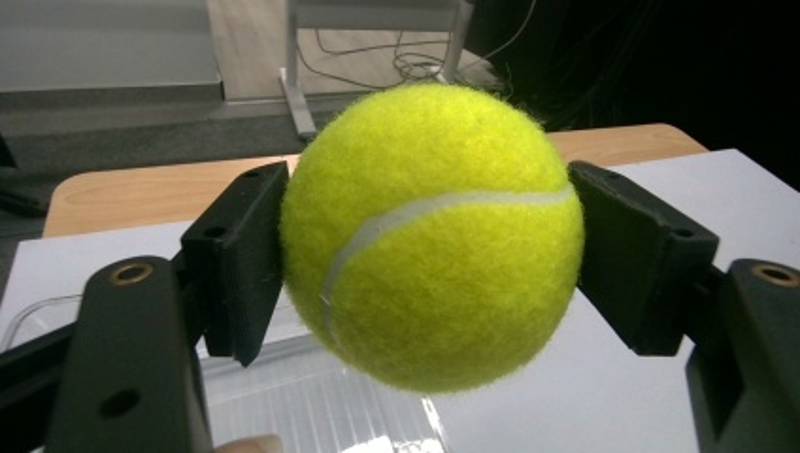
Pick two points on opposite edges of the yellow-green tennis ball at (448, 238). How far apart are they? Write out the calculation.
Real span ≈ 6.7 cm
Endpoints: (282, 238), (582, 238)
Span in pixels = 582 - 282 = 300 px
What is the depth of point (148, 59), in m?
1.477
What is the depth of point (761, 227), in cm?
45.1
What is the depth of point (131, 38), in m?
1.413
